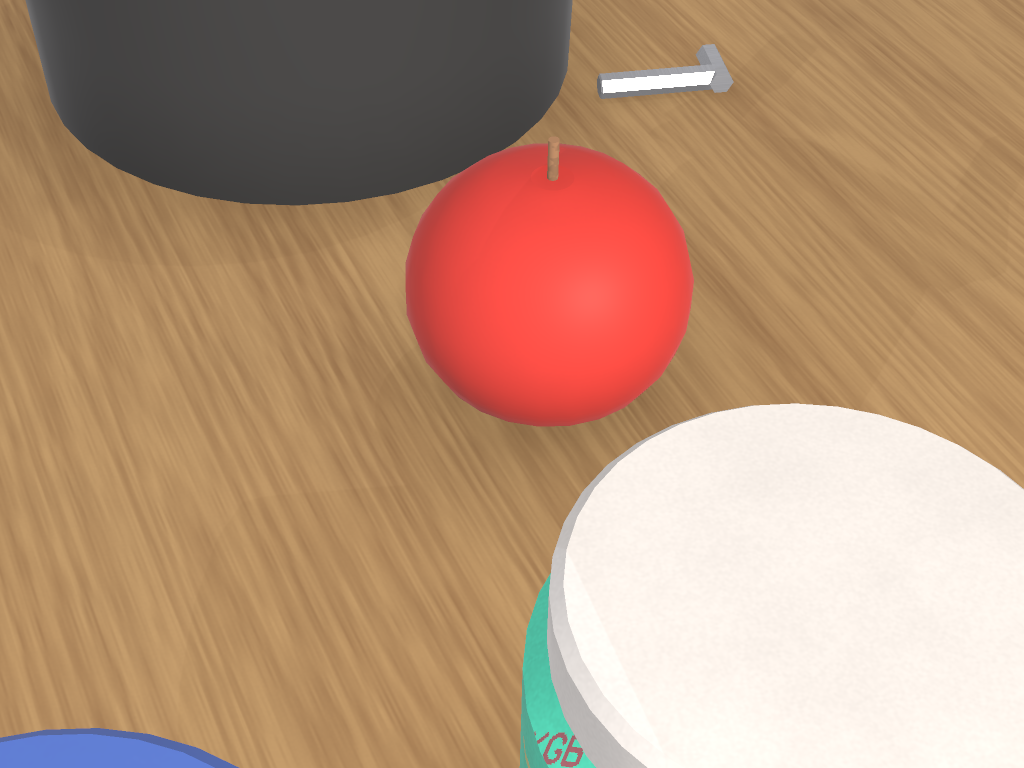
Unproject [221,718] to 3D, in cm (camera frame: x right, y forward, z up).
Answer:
(-5.9, 32.6, -6.8)

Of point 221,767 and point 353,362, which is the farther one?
point 353,362

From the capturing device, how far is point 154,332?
411 mm

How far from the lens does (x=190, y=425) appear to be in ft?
1.269

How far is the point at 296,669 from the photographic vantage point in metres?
0.335

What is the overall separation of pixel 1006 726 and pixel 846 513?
0.041 metres

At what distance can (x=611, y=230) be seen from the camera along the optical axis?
0.350m

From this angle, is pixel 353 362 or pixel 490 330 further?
pixel 353 362

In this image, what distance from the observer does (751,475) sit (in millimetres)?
245

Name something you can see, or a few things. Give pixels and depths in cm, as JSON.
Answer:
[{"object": "hex key", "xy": [669, 78], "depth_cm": 49.0}]

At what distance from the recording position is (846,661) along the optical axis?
0.719ft

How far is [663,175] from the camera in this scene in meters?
0.464

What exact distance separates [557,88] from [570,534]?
279 mm

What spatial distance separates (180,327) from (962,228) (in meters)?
0.216

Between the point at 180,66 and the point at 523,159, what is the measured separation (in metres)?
0.113

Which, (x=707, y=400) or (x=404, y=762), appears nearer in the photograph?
(x=404, y=762)

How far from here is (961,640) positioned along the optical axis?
22.2 cm

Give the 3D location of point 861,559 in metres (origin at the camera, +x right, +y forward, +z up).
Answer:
(0.051, 0.233, -0.026)
